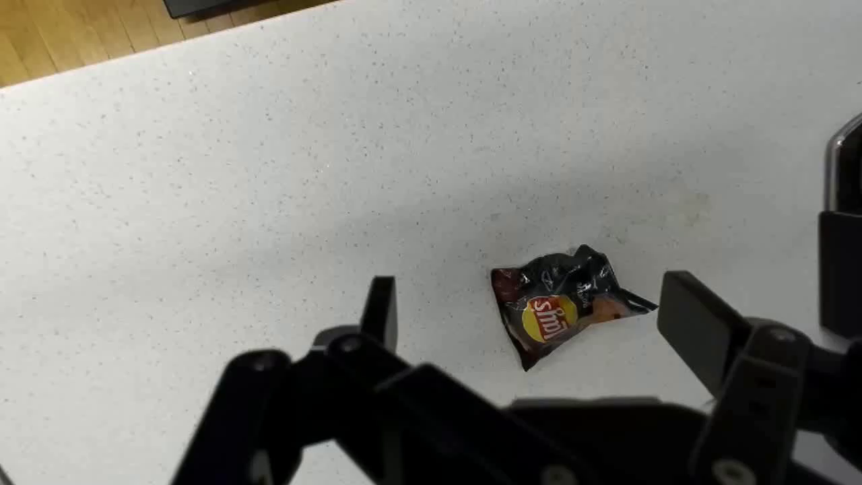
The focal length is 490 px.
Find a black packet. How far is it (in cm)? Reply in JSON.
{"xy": [561, 294], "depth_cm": 53.5}
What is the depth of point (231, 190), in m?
0.452
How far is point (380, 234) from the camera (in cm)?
49.0
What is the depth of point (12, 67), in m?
1.144
